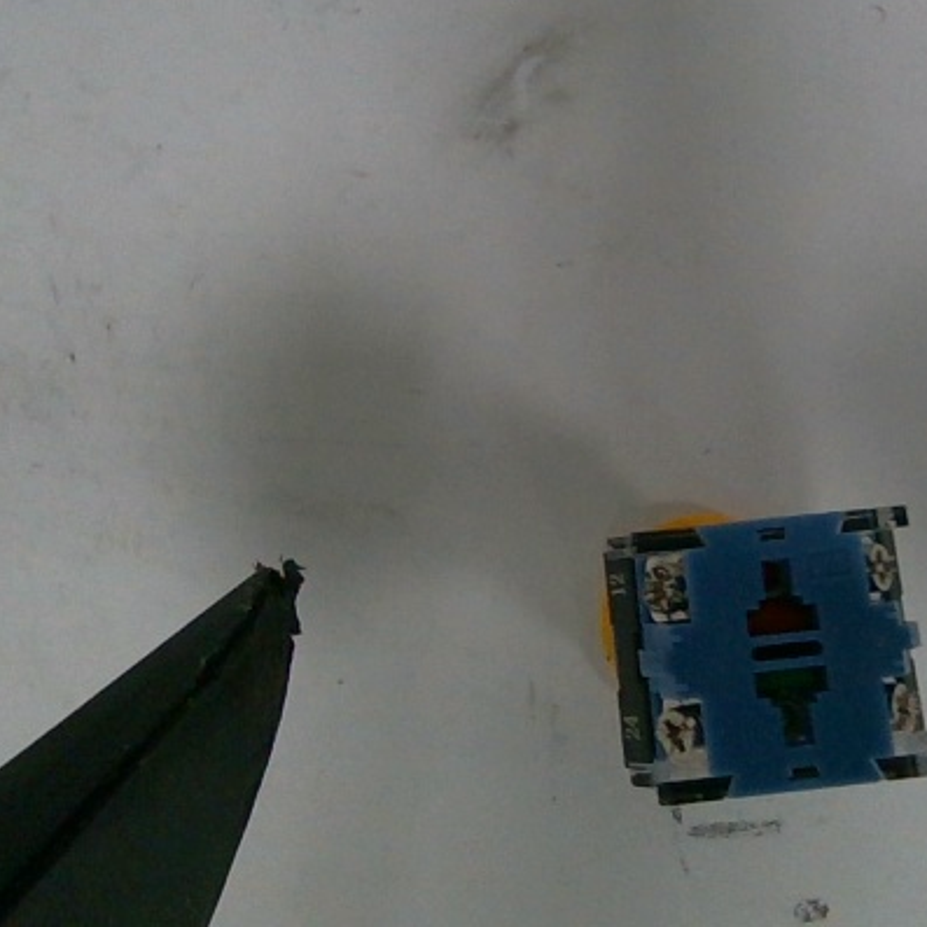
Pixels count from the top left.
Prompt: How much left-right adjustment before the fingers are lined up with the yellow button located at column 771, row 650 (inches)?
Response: It's 0.5in to the right.

